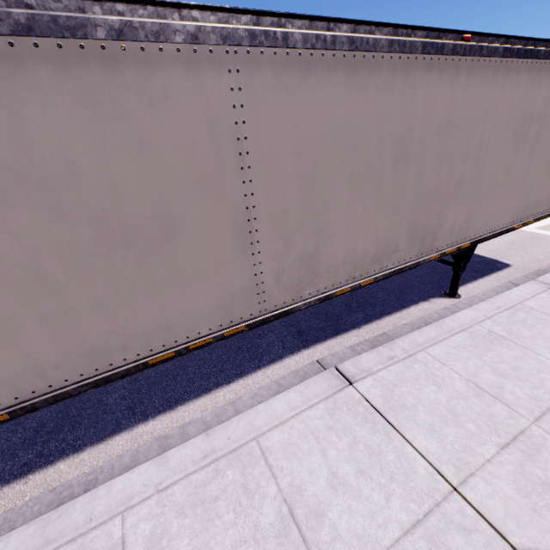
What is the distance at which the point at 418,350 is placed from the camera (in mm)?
3775

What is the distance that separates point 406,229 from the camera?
384 centimetres

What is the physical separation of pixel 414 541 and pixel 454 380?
1849mm

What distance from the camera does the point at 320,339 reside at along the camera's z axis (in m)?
4.46

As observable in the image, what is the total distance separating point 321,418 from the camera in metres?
2.94

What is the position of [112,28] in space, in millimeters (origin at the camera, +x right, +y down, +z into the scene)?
(-1049, -1586, 1771)

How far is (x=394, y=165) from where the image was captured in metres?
3.31

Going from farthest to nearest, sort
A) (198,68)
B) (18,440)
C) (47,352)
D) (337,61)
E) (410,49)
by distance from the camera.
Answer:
(18,440) > (410,49) > (337,61) > (47,352) > (198,68)

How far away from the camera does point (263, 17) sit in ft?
7.13

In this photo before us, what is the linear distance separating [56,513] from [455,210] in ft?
19.2

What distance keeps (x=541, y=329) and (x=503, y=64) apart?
3732mm

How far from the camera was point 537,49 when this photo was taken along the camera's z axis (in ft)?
12.1

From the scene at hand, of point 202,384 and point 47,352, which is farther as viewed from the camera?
point 202,384

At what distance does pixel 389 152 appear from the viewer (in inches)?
126

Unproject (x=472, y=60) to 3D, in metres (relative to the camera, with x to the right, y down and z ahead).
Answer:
(2.34, -2.55, 3.27)

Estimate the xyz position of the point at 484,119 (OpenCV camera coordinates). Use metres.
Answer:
(2.86, -2.12, 3.75)

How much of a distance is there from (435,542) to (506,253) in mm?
8193

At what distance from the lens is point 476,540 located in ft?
6.50

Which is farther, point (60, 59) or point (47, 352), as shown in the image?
point (47, 352)

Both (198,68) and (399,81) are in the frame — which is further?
(399,81)

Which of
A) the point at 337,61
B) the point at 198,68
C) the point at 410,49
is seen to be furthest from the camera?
the point at 410,49

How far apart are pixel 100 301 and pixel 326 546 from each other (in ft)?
8.58

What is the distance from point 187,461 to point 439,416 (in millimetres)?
2593
